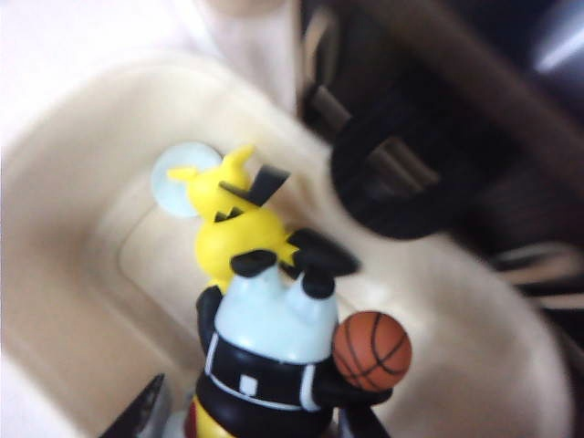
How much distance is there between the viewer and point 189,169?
0.493 ft

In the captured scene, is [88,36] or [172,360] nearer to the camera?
[172,360]

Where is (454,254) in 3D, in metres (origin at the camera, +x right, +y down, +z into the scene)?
(0.047, 0.011, 0.125)

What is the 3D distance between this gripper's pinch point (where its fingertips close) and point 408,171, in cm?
6.3

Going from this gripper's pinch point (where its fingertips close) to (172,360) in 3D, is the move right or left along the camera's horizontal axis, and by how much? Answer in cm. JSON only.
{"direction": "left", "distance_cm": 4.0}

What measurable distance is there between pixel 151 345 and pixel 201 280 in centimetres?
3.1

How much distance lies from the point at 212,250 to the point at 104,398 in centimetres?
5.7

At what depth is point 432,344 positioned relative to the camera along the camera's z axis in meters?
0.160

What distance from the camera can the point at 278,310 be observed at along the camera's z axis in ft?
0.282

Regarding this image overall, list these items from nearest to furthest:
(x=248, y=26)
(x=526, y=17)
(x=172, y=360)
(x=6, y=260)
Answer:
(x=526, y=17)
(x=6, y=260)
(x=172, y=360)
(x=248, y=26)

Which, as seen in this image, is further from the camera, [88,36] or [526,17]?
[88,36]

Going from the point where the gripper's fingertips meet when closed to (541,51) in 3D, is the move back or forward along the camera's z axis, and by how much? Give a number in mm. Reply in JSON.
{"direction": "back", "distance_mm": 23}

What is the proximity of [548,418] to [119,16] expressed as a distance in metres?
0.242

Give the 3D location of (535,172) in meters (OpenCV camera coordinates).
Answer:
(0.047, -0.009, 0.082)

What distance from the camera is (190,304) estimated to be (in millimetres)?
172

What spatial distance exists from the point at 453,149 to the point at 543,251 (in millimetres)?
32

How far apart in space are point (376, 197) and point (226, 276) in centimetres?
6.4

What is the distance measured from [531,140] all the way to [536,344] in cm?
7.0

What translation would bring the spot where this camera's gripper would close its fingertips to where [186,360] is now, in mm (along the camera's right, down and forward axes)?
(-35, 20, 69)

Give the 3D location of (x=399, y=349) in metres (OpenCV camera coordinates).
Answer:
(0.020, 0.026, 0.084)

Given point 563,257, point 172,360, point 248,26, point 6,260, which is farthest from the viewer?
point 248,26

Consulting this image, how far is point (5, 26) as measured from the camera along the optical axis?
8.17 inches

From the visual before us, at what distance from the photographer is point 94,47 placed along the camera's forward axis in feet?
0.667

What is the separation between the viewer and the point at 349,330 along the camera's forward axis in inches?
3.37

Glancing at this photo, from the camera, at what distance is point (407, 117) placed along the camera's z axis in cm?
10.3

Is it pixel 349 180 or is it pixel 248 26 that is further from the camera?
pixel 248 26

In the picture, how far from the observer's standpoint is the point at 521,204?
0.092 meters
